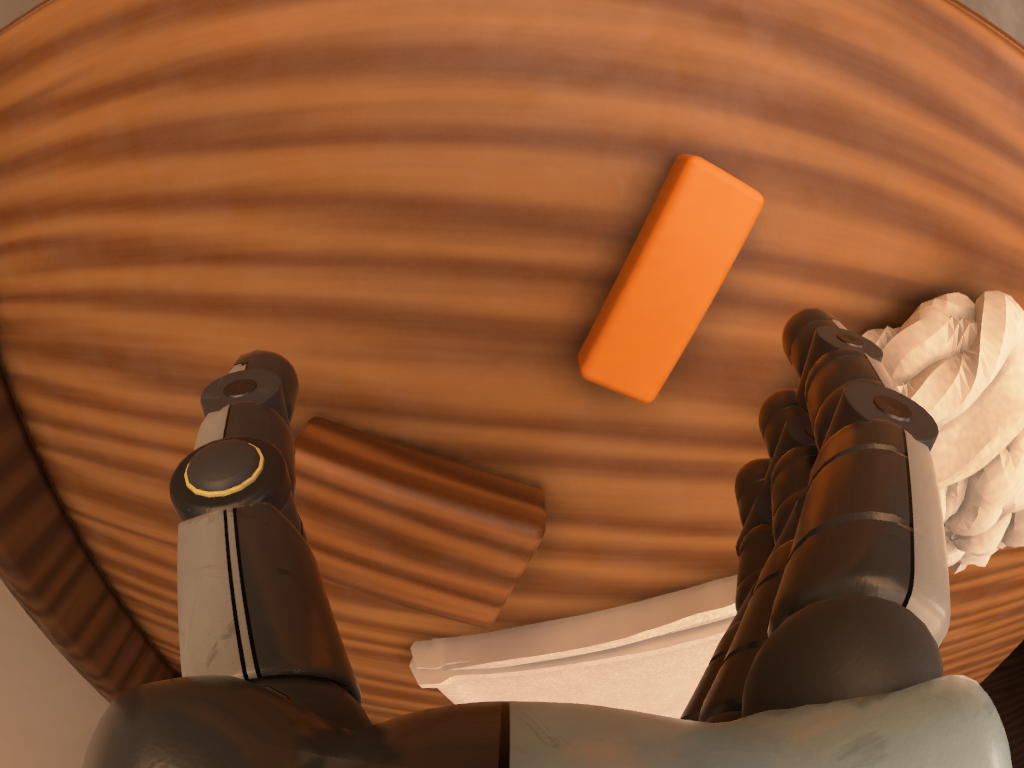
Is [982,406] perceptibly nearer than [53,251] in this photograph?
Yes

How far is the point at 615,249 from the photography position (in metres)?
0.272

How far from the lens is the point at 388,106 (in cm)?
23.8

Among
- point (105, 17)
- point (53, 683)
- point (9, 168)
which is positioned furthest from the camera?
point (53, 683)

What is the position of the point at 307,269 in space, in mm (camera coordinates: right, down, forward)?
(-128, -71, 285)

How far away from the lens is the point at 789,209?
0.251 meters

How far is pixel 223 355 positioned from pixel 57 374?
232 mm

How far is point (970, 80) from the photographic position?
0.612 feet

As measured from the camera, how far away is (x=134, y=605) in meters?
0.521

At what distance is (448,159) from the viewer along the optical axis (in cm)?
25.2

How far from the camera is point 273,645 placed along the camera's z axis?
61 mm

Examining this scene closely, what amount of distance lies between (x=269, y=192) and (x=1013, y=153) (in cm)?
53.1

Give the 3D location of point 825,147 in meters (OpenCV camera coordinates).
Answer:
(0.187, -0.141, 0.230)

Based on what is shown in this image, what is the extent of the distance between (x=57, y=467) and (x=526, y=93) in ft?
2.027

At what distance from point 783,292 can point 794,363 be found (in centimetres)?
17.5

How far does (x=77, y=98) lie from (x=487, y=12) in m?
0.310

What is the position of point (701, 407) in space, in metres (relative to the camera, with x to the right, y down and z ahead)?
(0.128, 0.016, 0.318)

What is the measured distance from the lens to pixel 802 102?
219 millimetres

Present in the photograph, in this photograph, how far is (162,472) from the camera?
380 mm

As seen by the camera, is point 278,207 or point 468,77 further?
point 278,207

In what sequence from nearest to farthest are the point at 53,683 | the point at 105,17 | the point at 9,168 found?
the point at 105,17
the point at 9,168
the point at 53,683

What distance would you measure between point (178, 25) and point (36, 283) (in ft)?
0.887

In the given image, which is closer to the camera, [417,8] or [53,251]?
[417,8]
